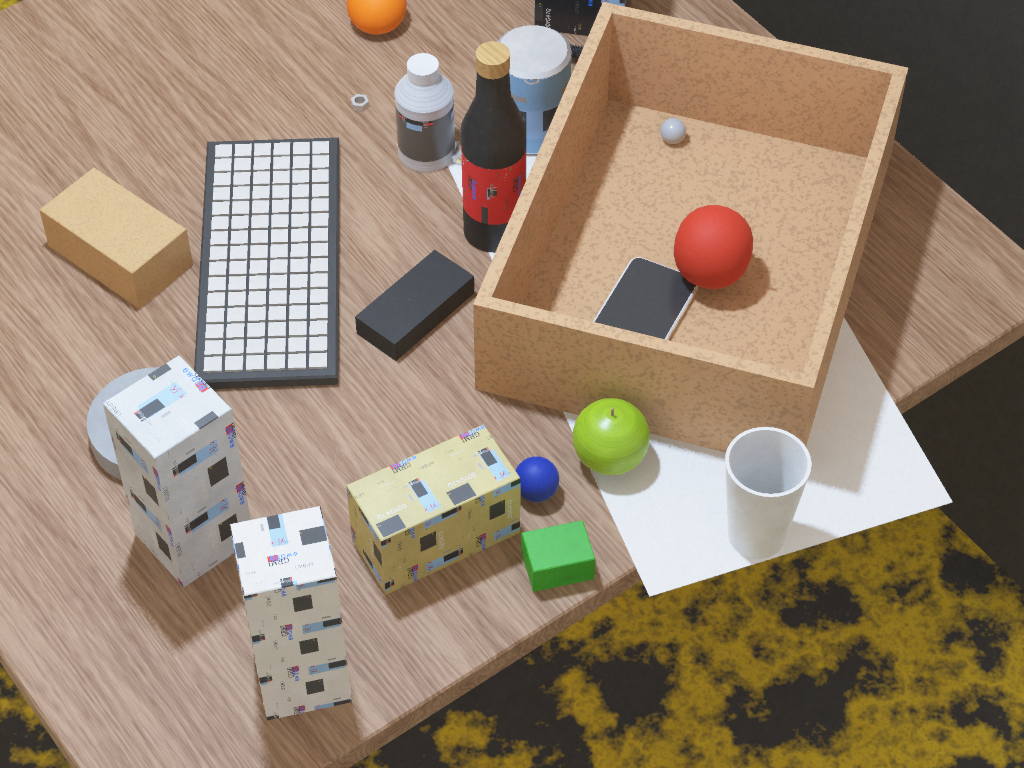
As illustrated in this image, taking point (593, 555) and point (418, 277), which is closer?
point (593, 555)

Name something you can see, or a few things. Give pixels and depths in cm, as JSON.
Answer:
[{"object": "box", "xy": [116, 237], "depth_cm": 200.5}, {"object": "bottle", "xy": [492, 151], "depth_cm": 195.2}]

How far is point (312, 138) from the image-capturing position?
2.14 m

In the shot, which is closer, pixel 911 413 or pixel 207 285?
pixel 207 285

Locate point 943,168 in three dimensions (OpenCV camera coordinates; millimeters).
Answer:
(478, -239, 2397)

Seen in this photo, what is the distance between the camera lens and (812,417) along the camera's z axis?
6.259 ft

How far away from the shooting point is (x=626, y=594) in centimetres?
268.5

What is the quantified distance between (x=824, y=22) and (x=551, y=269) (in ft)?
1.96

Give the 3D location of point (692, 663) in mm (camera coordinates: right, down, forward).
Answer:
(219, 339, 2625)

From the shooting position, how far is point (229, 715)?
175.9 centimetres

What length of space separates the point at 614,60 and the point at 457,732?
865 millimetres

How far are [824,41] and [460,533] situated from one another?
923mm

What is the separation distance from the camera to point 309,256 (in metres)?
2.04

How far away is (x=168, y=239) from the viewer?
2004 millimetres

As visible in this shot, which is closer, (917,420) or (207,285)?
(207,285)

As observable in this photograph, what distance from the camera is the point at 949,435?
2.66 m

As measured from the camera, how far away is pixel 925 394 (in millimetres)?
1983

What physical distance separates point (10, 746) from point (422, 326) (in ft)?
2.96
